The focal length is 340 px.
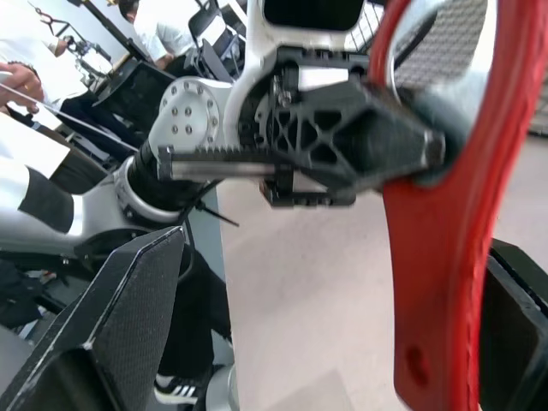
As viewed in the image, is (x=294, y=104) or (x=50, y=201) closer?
(x=294, y=104)

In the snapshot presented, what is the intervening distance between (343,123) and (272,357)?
198 millimetres

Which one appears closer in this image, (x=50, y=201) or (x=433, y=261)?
(x=433, y=261)

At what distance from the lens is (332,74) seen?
4.84 inches

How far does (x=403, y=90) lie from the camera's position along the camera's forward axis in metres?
0.07

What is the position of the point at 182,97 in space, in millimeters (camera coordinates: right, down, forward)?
(-58, -72, 223)

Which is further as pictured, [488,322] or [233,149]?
[233,149]

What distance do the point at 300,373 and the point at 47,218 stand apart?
22.5 centimetres

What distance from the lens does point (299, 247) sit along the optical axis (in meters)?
0.28

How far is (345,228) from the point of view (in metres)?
0.26

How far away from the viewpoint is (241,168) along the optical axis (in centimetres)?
12.6

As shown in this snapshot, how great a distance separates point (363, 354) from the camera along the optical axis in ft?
0.63

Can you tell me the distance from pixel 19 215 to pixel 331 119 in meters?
0.27

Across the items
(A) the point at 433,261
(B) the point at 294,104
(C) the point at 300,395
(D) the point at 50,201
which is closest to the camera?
(A) the point at 433,261

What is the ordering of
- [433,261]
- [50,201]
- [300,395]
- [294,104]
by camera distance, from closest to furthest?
[433,261] < [294,104] < [300,395] < [50,201]

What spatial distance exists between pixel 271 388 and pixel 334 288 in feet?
0.25

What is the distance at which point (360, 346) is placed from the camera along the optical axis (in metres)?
0.20

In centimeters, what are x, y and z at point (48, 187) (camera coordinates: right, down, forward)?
(-18.4, -1.5, 27.5)

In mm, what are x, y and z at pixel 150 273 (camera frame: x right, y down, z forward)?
(-28, 16, 78)

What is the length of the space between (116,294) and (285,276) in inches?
8.25

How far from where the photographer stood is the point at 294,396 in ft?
0.66

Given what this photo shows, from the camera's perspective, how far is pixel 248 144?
0.510ft

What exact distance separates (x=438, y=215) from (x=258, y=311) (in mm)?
221
